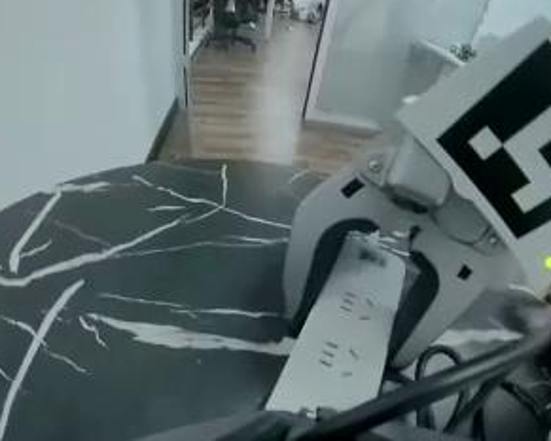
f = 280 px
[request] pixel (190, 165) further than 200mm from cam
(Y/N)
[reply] Y
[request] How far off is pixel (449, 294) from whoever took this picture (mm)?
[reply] Roughly 133mm
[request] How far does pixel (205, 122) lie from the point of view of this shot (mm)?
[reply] Roughly 1937mm
